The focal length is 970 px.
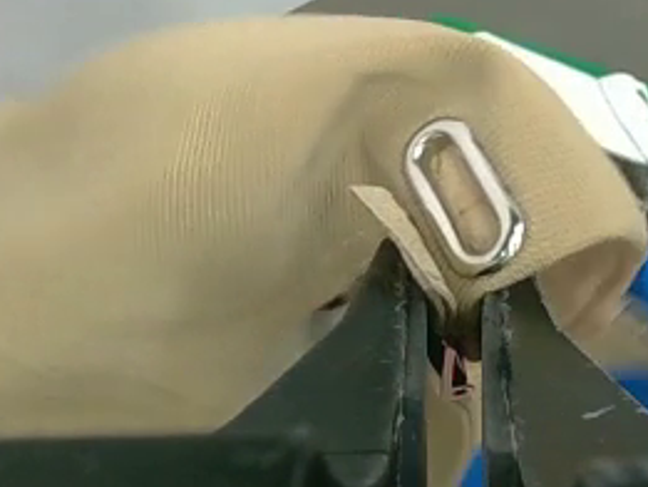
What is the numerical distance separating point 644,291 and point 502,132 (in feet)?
1.08

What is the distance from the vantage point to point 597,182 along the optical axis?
0.412ft

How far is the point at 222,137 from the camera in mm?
142

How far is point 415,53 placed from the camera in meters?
0.13

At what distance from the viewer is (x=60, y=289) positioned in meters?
0.16

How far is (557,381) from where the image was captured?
3.59 inches

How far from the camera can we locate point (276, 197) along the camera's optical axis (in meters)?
0.14

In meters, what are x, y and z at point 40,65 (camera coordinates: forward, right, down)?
(0.590, -0.165, -0.106)

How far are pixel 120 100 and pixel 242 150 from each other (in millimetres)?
29

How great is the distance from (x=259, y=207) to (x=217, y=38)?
0.109 ft

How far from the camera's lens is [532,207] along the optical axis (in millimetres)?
118

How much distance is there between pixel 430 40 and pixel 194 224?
4.3cm

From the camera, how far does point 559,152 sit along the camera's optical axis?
0.12 m

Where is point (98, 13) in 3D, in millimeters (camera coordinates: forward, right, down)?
(583, -132, -136)

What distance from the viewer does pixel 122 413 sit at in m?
0.17

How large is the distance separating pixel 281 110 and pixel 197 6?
0.51 m

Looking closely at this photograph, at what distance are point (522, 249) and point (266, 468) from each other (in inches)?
3.28

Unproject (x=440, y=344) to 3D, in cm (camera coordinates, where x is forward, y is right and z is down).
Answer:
(10.7, 1.3, 1.1)
